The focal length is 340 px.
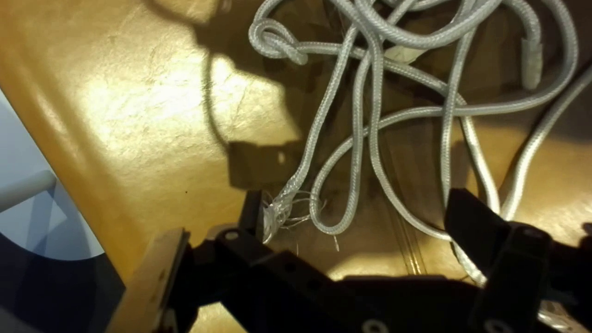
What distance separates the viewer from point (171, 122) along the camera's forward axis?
224 millimetres

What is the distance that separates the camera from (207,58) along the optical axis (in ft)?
0.690

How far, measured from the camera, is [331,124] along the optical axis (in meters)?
0.217

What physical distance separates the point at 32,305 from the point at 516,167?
1.593 metres

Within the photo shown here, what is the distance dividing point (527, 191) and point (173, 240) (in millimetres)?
213

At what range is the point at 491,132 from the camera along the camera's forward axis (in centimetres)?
20.7

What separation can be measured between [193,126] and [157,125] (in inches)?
0.94

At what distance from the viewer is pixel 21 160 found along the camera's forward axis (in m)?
1.065

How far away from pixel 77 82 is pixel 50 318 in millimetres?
1427

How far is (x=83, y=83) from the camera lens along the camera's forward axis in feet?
0.717

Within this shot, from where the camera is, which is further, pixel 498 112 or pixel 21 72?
pixel 21 72

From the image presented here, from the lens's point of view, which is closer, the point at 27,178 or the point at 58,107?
the point at 58,107

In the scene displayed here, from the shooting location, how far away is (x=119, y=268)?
0.253m

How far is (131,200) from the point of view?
23.9 cm

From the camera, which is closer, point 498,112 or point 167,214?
point 498,112

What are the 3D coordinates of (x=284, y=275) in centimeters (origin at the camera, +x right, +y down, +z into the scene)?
(-0.3, 2.9, 9.0)

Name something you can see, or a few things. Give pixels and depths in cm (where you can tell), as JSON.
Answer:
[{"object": "seat", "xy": [138, 185], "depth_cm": 23.6}, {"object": "white rope", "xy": [447, 111]}]

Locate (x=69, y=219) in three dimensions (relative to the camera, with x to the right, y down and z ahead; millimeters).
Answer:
(-737, 172, 1109)
